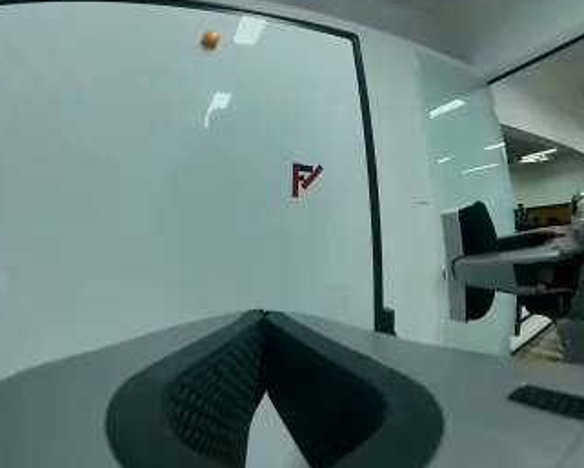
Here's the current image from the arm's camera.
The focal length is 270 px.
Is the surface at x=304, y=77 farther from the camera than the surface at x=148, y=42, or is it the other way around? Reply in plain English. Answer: Looking at the surface at x=304, y=77 and the surface at x=148, y=42, the one further back is the surface at x=304, y=77.
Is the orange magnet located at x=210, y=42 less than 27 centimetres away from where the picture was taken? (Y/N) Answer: N
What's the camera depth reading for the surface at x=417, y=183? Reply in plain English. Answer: The distance from the camera to the surface at x=417, y=183 is 153.8 centimetres.
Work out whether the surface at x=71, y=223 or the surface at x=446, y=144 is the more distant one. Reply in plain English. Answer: Between the surface at x=71, y=223 and the surface at x=446, y=144, the one lying at greater depth is the surface at x=446, y=144.
